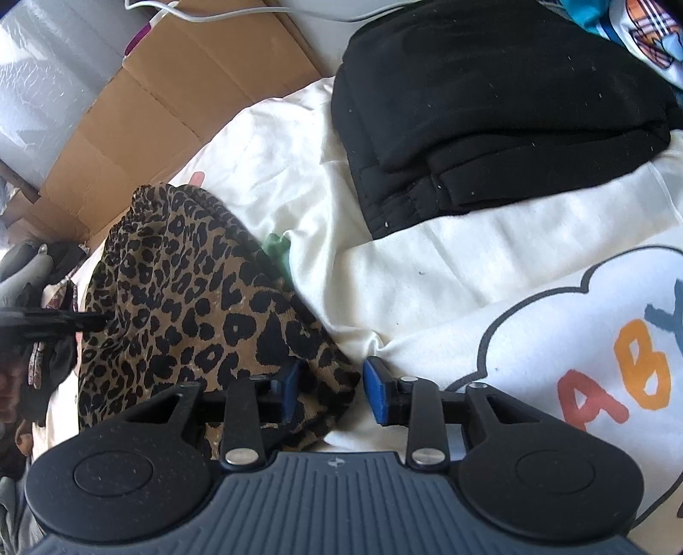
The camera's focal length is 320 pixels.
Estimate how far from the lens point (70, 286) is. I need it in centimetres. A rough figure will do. about 50 cm
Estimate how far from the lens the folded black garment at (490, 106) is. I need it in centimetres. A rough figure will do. about 15 cm
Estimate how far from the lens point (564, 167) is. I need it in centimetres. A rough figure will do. about 14 cm
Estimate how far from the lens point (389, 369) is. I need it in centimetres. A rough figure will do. about 15 cm
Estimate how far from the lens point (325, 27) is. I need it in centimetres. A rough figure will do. about 31 cm
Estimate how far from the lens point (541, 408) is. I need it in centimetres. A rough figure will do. about 11 cm
